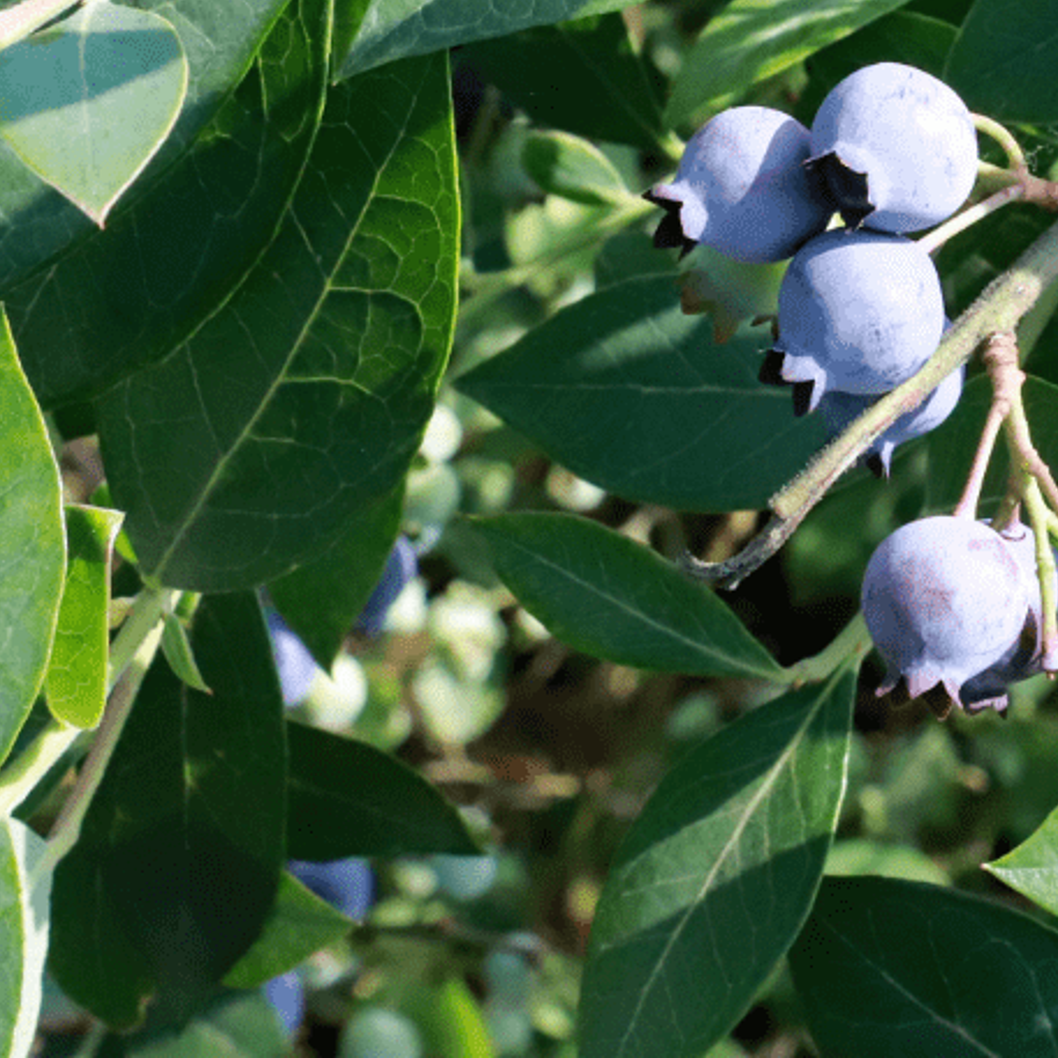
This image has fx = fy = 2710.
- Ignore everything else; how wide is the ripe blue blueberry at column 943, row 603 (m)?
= 0.013
